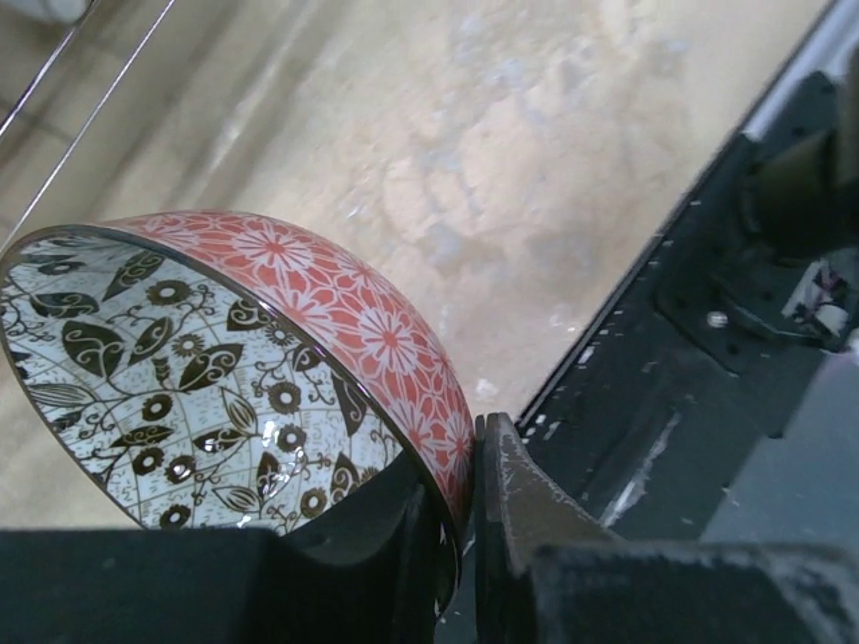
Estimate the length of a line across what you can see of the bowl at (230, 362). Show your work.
Physical span ≈ 10.3 cm
Edges: (0, 332), (471, 423)
Apparent span = √((471 − 0)² + (423 − 332)²) = 480 px
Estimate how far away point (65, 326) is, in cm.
12.8
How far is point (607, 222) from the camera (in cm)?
32.3
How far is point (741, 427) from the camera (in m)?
0.324
